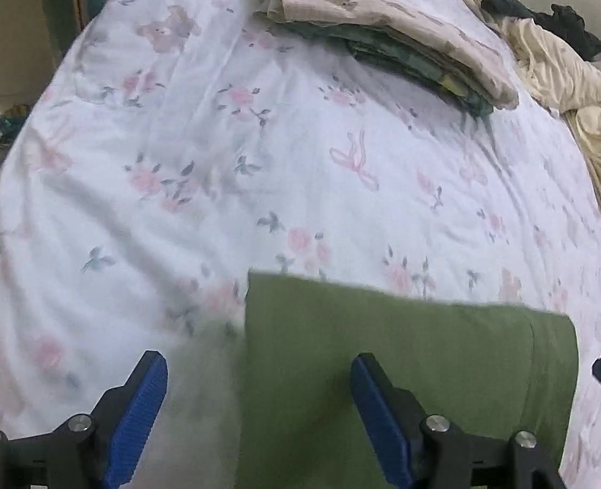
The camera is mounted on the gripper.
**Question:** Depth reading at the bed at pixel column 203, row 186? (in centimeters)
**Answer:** 21.2 cm

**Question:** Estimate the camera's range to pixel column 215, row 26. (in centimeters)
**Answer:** 27.6 cm

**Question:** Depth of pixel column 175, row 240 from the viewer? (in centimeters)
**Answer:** 19.0 cm

